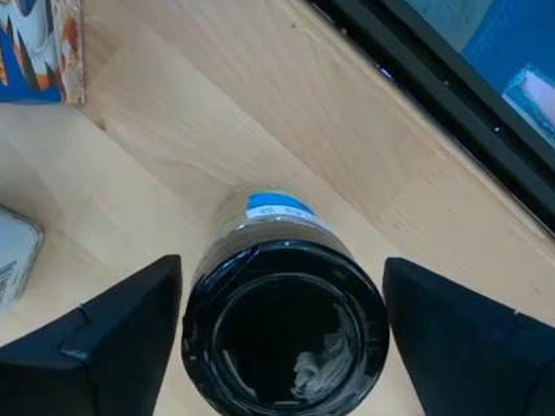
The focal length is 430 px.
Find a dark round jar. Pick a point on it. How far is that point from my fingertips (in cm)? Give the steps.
Where the fingertips would meet: pixel (281, 275), depth ~ 11.0 cm
Dark round jar: pixel (286, 328), depth ~ 9.0 cm
Ahead = object depth - fingertip depth = 9.0 - 11.0 = -2.0 cm
Right of the fingertips ~ -0.1 cm
Down from the fingertips ~ 0.8 cm
Straight-line distance = sqrt(ahead**2 + right**2 + down**2) = sqrt((-2.0)**2 + (-0.1)**2 + 0.8**2) = 2.2 cm
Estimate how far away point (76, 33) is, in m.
0.17
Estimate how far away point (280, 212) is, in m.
0.12
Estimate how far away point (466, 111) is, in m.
0.18
